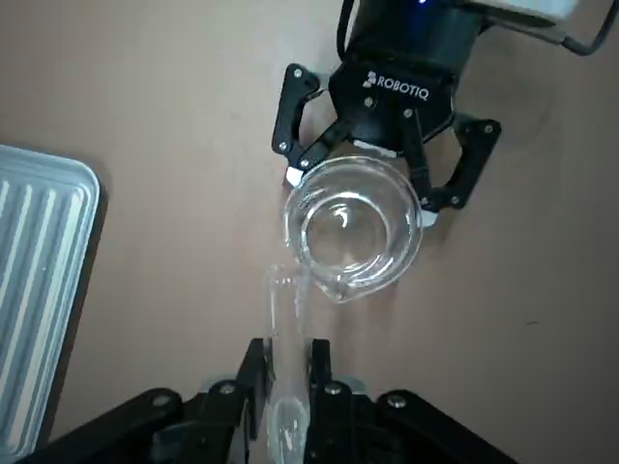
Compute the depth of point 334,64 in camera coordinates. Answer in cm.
31.7 cm
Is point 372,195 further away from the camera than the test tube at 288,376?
yes
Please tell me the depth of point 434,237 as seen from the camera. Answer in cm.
30.7 cm
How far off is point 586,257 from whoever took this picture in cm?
30.6 cm
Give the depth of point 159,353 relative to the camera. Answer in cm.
29.9 cm
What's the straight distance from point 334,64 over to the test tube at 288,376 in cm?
26.7 cm
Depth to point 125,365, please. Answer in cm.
29.8 cm
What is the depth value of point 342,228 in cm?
30.1 cm
